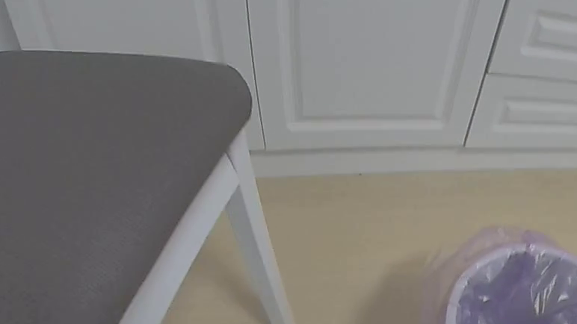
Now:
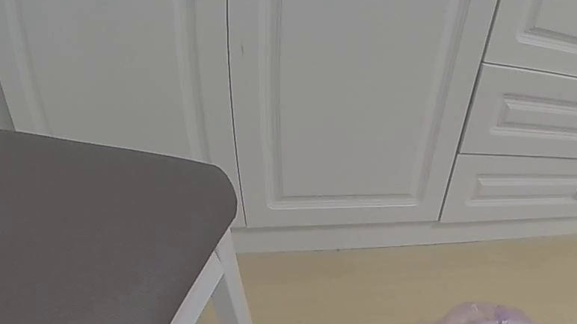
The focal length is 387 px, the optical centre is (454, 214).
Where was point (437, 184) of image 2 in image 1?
[463, 105]
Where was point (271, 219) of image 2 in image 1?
[291, 141]
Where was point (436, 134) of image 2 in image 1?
[464, 52]
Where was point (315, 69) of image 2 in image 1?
out of view
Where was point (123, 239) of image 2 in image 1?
[127, 141]
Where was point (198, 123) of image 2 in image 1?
[213, 40]
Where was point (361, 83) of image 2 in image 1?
out of view
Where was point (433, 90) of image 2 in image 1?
[461, 4]
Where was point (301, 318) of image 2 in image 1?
[321, 242]
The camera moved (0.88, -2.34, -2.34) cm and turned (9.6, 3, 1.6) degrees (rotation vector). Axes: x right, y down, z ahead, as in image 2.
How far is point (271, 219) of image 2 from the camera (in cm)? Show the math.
In image 1: (291, 141)
Lens distortion: too large to triangulate
Estimated depth ~ 71.0 cm
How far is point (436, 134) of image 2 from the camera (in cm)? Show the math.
In image 1: (464, 52)
Lens distortion: too large to triangulate
Estimated depth ~ 70.6 cm
